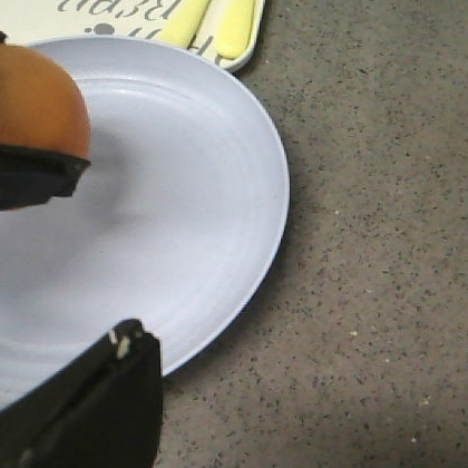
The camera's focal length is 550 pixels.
[INFO] Euclidean distance to the plate at (x=165, y=239) from fingertips (cm): 19.5
